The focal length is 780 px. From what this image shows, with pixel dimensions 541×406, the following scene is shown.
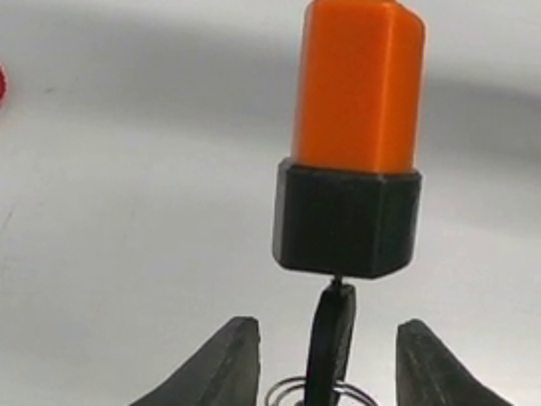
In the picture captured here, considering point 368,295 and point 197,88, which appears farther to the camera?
point 197,88

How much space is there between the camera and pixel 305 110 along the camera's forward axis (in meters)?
0.11

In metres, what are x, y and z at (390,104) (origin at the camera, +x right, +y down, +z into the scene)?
(0.018, -0.014, 0.113)

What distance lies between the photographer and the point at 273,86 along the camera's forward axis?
38.2cm

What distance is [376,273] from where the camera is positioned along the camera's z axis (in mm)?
113

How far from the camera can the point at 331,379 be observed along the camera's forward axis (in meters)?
0.13

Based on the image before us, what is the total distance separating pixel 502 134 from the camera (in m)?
0.37

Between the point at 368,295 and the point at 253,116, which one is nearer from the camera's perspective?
the point at 368,295

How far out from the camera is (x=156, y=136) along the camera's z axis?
0.36 meters

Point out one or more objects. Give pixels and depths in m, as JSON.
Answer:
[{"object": "black key", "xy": [323, 375], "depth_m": 0.130}]

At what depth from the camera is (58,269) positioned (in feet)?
1.01

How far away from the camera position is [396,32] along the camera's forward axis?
0.11 metres

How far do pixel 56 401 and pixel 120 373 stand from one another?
23mm

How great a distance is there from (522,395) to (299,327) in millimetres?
88

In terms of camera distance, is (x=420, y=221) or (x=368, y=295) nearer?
(x=368, y=295)

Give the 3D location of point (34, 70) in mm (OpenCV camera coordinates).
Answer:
(-111, -62, 382)

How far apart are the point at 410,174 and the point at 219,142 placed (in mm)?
244

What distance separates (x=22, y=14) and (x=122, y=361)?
0.21 m
